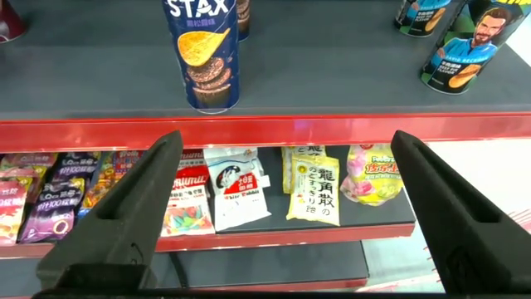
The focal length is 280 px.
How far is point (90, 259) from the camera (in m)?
0.064
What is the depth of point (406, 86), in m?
0.380
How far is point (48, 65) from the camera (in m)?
0.386
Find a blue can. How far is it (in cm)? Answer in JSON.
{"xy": [202, 19], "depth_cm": 23.9}
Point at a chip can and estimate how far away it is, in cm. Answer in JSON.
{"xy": [487, 20], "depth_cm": 30.5}
